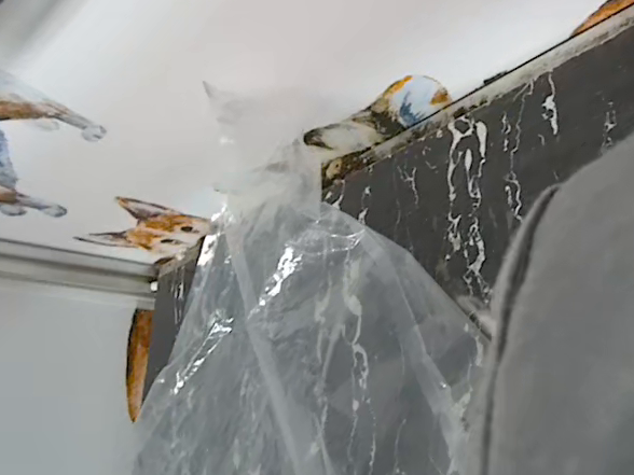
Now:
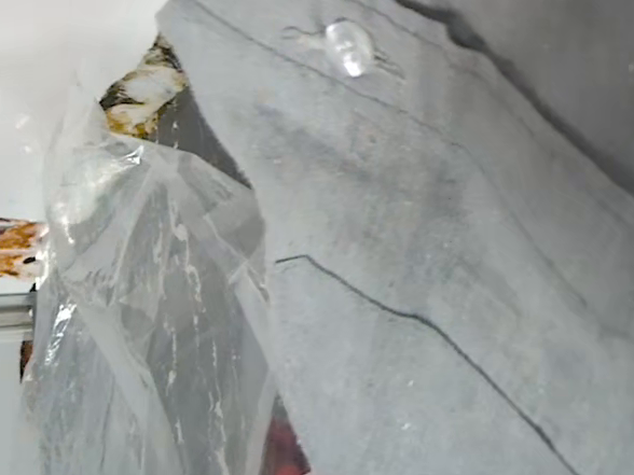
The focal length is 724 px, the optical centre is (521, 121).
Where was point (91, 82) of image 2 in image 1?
[296, 124]
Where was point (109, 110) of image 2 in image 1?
[300, 148]
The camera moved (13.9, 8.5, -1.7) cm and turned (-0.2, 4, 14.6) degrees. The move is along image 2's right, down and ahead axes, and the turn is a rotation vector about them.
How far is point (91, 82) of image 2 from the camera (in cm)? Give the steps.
Match in image 1: (296, 124)
Lens distortion: small
Corrected for the turn = (296, 124) rotated by (0.2, -4, -14.6) degrees = (248, 186)
Shift in x = 248 − 91 = 157 px
Pixels from centre = 248 − 521 = -273 px
Depth = (focal length × move right − pixels from centre × move ahead) / shift = (724 × 13.9 − (-273) × (-1.7)) / 157 = (10063.6 − 464.1) / 157 = 9599.5 / 157 = 61.1 cm
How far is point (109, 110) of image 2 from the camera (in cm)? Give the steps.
Match in image 1: (300, 148)
Lens distortion: small
Corrected for the turn = (300, 148) rotated by (0.2, -4, -14.6) degrees = (258, 209)
Shift in x = 258 − 109 = 149 px
Pixels from centre = 258 − 521 = -263 px
Depth = (focal length × move right − pixels from centre × move ahead) / shift = (724 × 13.9 − (-263) × (-1.7)) / 149 = (10063.6 − 447.1) / 149 = 9616.5 / 149 = 64.5 cm
